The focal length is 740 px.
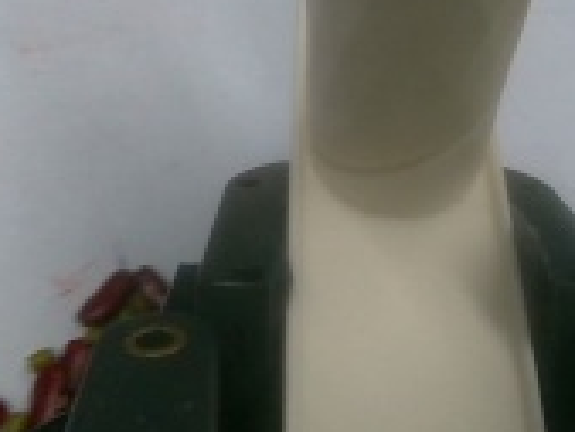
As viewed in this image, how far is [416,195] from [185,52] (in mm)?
135

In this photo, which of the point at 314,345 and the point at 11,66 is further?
the point at 11,66

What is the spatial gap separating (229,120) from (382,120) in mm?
120

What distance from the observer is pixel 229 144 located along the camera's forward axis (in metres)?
0.198

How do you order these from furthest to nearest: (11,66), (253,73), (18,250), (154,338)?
(253,73), (11,66), (18,250), (154,338)

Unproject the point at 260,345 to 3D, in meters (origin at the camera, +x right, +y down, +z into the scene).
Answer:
(-0.003, 0.014, 0.080)

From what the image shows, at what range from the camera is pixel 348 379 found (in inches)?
3.20

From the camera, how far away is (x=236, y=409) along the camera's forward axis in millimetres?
80

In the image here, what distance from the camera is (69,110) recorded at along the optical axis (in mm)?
191

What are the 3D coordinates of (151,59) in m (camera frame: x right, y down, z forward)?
(-0.038, -0.044, 0.208)

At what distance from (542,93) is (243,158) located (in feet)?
0.371

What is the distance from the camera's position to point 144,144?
191 mm

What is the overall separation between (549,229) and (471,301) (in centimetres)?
1.4

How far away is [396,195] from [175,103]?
0.119 m

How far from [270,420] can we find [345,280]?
1.8 cm

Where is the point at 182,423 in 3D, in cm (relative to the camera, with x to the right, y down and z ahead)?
(-0.9, 1.7, 6.3)

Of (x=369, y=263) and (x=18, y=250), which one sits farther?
(x=18, y=250)

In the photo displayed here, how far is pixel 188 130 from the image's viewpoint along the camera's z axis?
0.647 ft

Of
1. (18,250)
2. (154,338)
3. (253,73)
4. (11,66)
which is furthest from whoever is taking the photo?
(253,73)

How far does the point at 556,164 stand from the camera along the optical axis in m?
0.228

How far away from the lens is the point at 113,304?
0.536 ft

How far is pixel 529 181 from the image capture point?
10.4 centimetres
